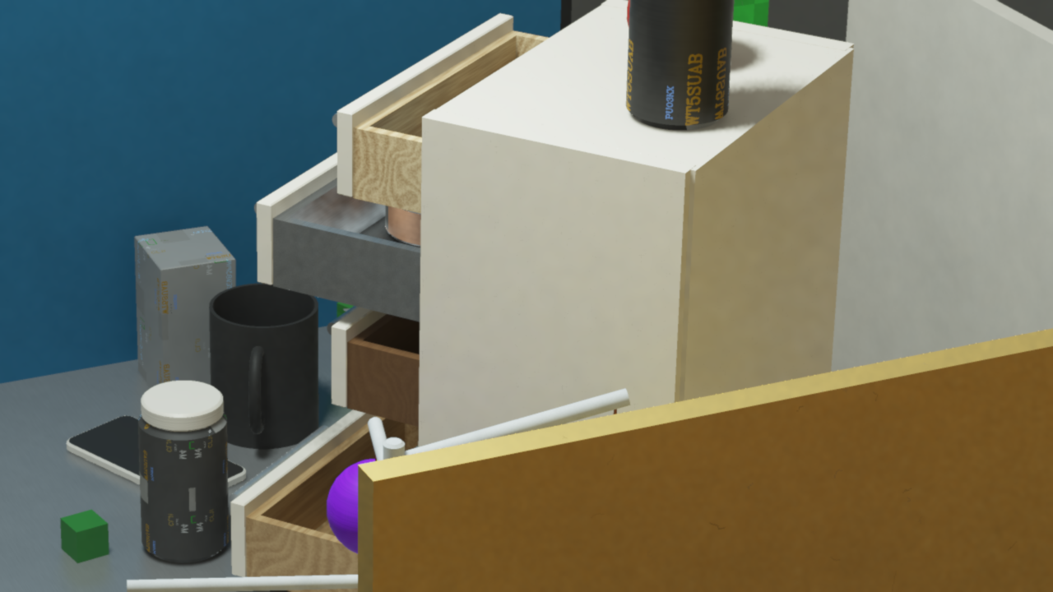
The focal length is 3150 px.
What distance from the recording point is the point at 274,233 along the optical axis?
227.2 cm

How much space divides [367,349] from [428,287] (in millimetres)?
102

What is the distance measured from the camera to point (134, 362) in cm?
278.7

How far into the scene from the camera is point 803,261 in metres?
2.29

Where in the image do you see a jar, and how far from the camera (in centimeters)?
(183, 471), 241.8 centimeters

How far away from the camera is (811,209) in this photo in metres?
2.28

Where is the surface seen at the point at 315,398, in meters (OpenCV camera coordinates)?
(-0.178, 0.086, 2.656)

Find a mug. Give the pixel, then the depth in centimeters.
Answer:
(266, 363), 260.6 centimeters

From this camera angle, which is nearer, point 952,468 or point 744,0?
point 952,468

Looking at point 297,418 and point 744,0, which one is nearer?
point 297,418

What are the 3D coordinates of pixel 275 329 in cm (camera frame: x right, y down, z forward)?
(-20.7, 2.7, 259.5)

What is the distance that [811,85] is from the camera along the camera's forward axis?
2228mm

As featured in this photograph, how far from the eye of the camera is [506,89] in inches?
86.50

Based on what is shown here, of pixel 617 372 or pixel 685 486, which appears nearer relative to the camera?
pixel 685 486

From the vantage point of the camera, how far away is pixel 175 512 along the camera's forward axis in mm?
2433

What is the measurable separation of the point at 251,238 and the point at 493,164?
2.308 ft

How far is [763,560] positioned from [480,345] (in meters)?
0.49

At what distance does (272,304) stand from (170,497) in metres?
0.30

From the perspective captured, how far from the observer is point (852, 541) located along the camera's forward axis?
5.803 feet
